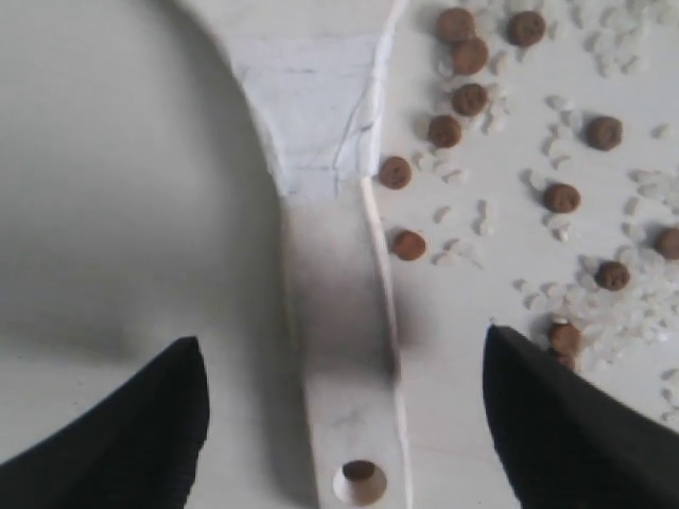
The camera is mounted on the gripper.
<question>How far ahead along the tool axis is the handle located at (338,286) from the TCP?</question>
<answer>About 6 mm</answer>
<question>In the camera on the hand, the handle located at (338,286) is how much up or down from the gripper center line?</question>
<answer>Up by 18 mm</answer>
